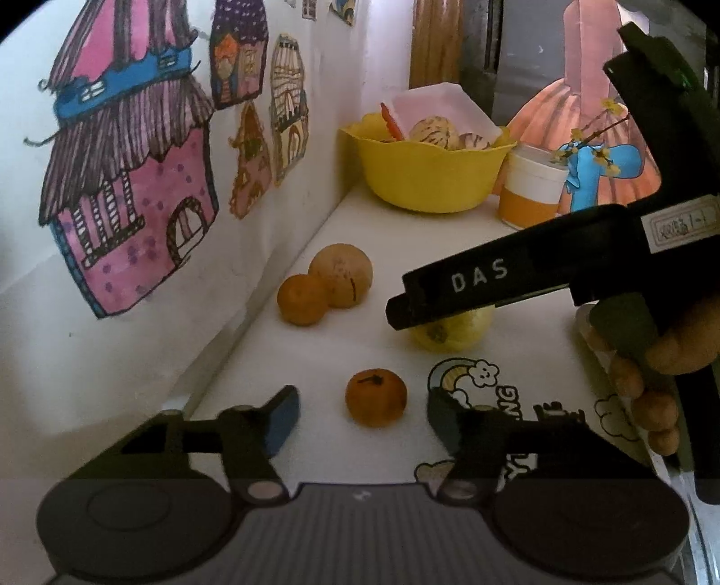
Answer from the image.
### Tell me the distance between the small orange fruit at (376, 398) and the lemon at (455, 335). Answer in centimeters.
roughly 5.8 cm

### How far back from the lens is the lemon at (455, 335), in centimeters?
It's 17.6 cm away.

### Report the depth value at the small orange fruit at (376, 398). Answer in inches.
Somewhere near 5.9 in.

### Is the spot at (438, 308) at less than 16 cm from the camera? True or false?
True

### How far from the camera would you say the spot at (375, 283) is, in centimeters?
Close to 26.4 cm.

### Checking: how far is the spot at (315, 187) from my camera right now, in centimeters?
The depth is 30.4 cm.

